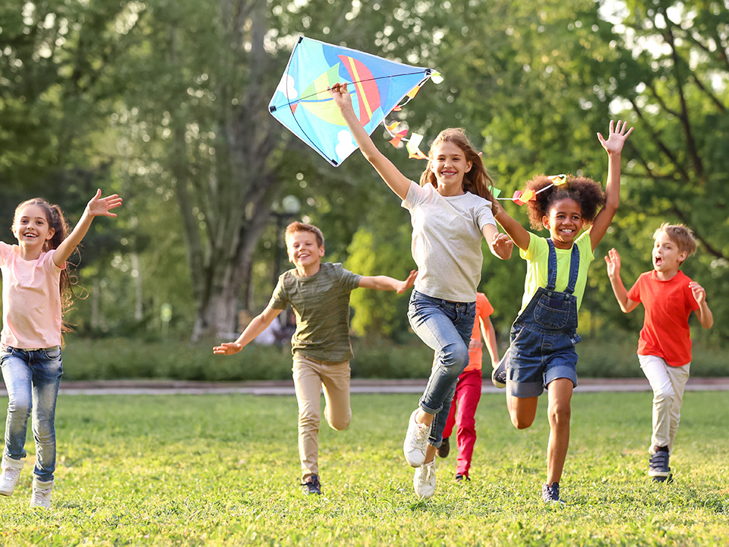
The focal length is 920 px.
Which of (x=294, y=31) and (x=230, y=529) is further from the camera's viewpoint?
(x=294, y=31)

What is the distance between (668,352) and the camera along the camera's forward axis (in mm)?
7146

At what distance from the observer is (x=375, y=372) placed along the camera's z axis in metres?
22.3

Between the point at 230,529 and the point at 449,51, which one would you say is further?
the point at 449,51

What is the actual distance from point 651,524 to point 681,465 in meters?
3.57

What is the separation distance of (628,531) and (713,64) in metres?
29.0

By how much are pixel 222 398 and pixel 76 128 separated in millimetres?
12483

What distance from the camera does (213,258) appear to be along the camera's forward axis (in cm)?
2858

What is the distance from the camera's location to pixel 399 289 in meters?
6.52

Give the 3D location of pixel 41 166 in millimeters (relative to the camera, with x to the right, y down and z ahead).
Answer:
(-12135, -4009, 34812)

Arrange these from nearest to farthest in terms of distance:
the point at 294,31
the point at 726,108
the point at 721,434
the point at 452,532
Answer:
the point at 452,532 → the point at 721,434 → the point at 294,31 → the point at 726,108

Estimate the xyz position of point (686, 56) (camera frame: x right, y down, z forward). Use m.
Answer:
(11.39, -7.68, 32.26)

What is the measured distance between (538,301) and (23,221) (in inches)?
138

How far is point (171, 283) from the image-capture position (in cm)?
4965

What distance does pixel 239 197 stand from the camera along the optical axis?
27.5 metres

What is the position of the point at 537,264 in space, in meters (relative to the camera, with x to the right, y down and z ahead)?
(1.17, -0.06, 6.17)

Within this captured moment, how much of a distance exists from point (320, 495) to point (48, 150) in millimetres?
29773

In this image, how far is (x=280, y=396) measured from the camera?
18.2 metres

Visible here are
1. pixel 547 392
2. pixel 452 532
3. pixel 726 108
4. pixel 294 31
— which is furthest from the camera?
pixel 726 108

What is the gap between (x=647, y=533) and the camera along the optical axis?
4467 millimetres

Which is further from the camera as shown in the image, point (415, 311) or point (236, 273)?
point (236, 273)

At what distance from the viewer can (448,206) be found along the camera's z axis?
600 centimetres

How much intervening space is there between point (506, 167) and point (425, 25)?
8.47 meters
